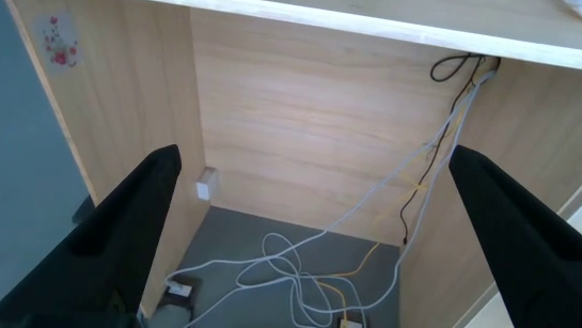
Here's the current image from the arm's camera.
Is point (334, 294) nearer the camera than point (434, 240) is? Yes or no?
No.
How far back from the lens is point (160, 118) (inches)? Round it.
The depth of point (160, 118) is 33 inches.
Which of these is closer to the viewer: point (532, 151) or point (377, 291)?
Comparing point (532, 151) with point (377, 291), the nearer to the camera is point (532, 151).
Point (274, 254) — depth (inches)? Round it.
Point (274, 254) is at a depth of 48 inches.
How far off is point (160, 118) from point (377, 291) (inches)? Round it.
A string stretched from point (377, 291) to point (160, 118) would measure 34 inches.
